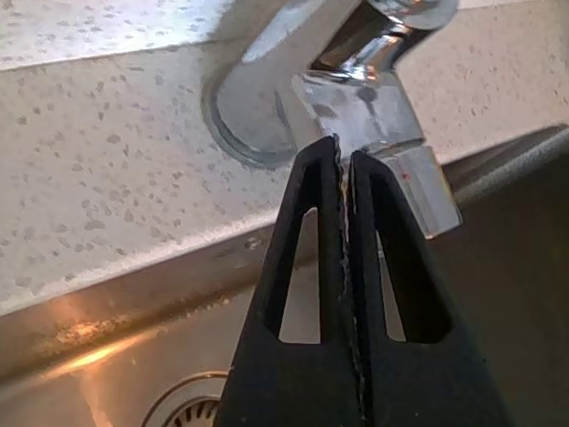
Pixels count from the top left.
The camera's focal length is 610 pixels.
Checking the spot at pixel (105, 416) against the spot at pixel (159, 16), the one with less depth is the spot at pixel (159, 16).
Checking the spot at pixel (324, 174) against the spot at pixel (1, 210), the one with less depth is the spot at pixel (324, 174).
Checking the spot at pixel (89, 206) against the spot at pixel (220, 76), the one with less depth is the spot at pixel (89, 206).
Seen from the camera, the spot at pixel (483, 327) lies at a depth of 521mm.
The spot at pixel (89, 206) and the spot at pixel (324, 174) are 142mm apart.
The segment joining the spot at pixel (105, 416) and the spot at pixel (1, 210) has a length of 256mm.
